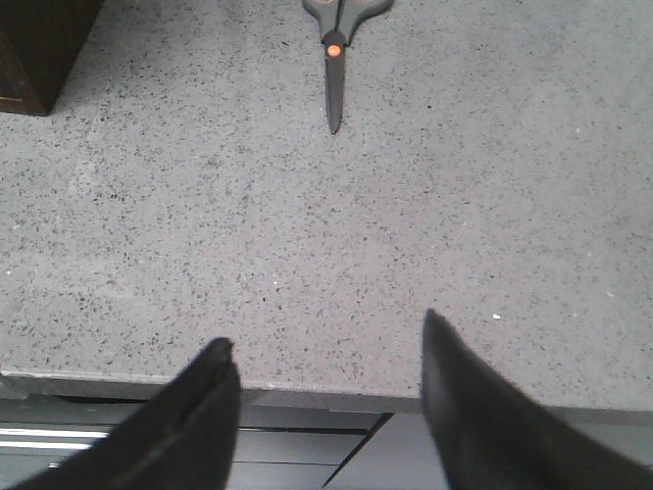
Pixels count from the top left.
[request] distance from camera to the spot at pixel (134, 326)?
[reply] Roughly 27.2cm.
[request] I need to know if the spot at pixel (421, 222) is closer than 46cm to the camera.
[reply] Yes.
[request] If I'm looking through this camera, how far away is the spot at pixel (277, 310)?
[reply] Roughly 28.4cm.
